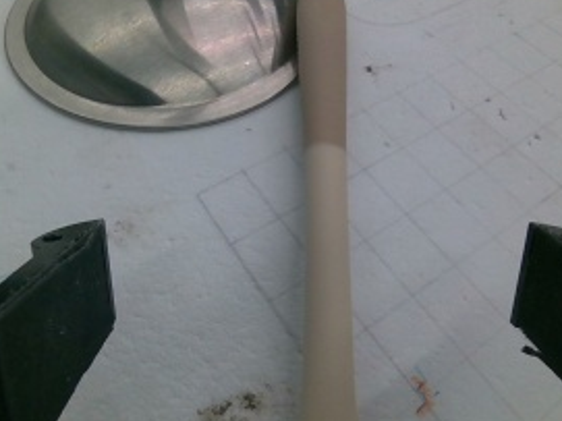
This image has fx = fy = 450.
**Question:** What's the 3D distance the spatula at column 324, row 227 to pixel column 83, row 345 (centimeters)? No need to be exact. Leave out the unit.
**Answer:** 9

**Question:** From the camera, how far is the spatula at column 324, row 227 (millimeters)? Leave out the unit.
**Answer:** 150

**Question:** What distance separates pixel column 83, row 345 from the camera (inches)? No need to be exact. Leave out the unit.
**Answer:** 3

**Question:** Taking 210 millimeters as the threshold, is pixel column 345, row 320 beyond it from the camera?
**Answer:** No.

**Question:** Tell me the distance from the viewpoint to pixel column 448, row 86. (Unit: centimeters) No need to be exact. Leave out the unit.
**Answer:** 20

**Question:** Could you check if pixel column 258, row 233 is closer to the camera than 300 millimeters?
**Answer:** Yes.

